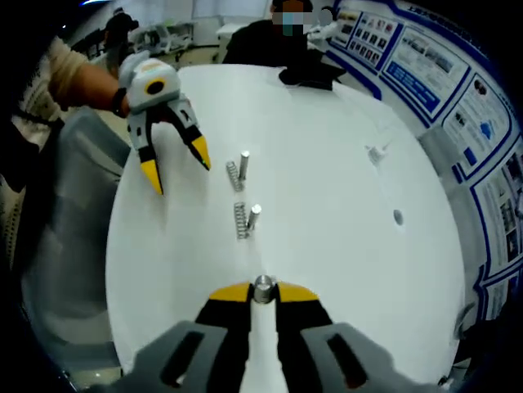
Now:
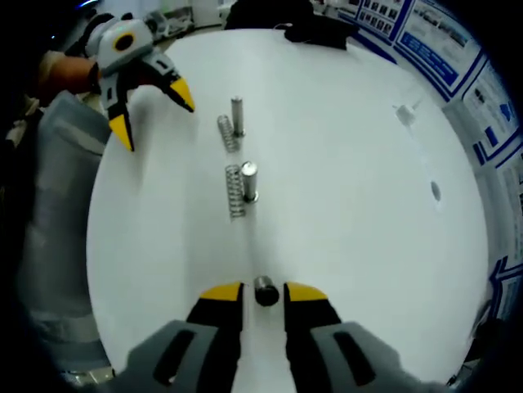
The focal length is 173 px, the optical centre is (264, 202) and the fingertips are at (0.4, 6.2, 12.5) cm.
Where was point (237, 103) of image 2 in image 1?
[244, 158]
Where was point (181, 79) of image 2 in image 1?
[201, 137]
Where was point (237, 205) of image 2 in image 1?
[243, 230]
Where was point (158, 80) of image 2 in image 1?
[181, 130]
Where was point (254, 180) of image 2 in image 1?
[258, 215]
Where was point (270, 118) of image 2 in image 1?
[266, 164]
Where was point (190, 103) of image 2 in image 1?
[207, 162]
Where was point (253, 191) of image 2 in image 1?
[256, 222]
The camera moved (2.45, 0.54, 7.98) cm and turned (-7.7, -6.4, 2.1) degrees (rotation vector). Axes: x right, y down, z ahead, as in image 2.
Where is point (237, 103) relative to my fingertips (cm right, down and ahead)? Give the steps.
In image 1: (244, 158)
Lens distortion: too large to triangulate
Depth ≈ 15.0 cm
Right of the camera ≈ -2.7 cm
Down from the camera ≈ -9.8 cm
From the fingertips = (right, down, depth) - fingertips = (-2.7, -9.8, 15.0) - (0.4, 6.2, 12.5) = (-3.1, -16.0, 2.5) cm
If I closed now, would that point be between the fingertips? no
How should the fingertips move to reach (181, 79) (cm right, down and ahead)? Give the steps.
In image 1: (201, 137)
Lens distortion: too large to triangulate
Depth ≈ 15.2 cm
Right of the camera ≈ -10.1 cm
Down from the camera ≈ -14.9 cm
From the fingertips = (right, down, depth) - fingertips = (-10.1, -14.9, 15.2) - (0.4, 6.2, 12.5) = (-10.5, -21.1, 2.7) cm
If I closed now, would that point be between the fingertips? no
